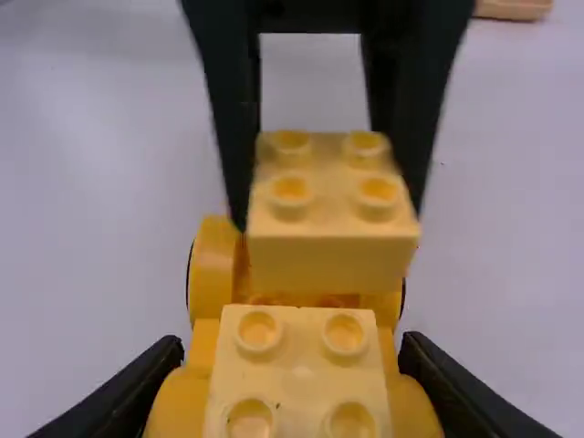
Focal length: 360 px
The small yellow block is located 0.04 m from the end effector's fingertips.
